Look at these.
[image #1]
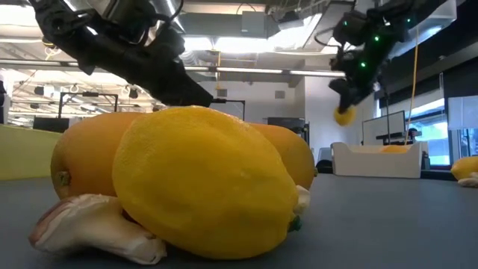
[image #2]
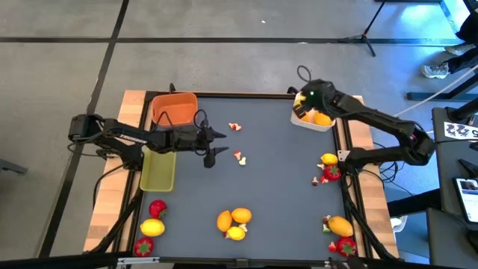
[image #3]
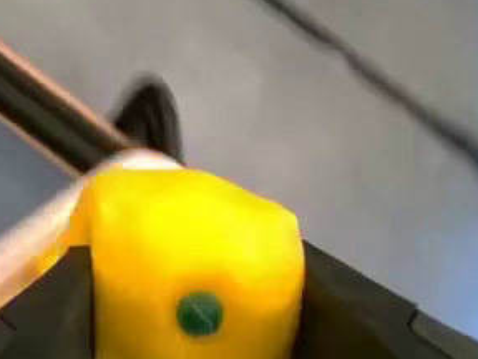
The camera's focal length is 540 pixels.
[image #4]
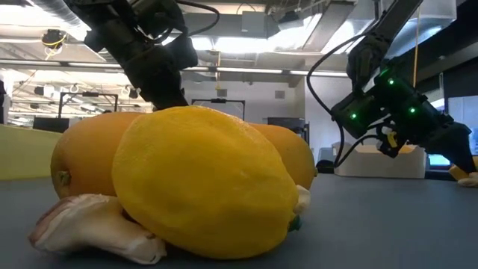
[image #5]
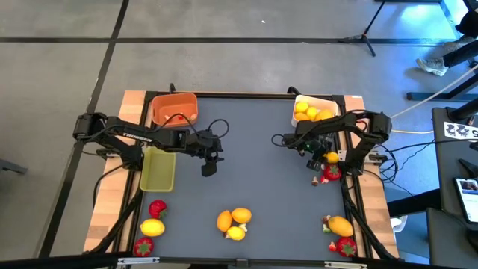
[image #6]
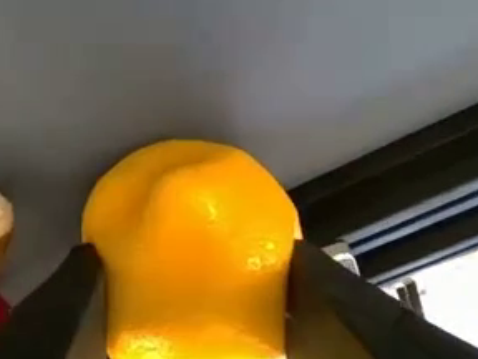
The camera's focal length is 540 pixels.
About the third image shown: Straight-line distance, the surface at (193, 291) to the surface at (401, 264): 1.583 m.
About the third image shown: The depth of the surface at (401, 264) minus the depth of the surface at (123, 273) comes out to 1.506 m.
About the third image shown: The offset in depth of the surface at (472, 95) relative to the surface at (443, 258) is 0.349 m.
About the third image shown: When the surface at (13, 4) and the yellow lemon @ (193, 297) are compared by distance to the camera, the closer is the yellow lemon @ (193, 297).
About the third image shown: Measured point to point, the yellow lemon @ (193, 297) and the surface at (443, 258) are 1.708 m apart.
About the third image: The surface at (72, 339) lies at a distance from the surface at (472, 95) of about 2.129 m.
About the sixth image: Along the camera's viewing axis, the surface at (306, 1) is 0.101 m out.
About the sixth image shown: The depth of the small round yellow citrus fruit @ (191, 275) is 0.093 m.
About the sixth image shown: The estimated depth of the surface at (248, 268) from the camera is 0.095 m.
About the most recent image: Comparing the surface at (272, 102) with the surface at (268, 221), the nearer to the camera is the surface at (268, 221).
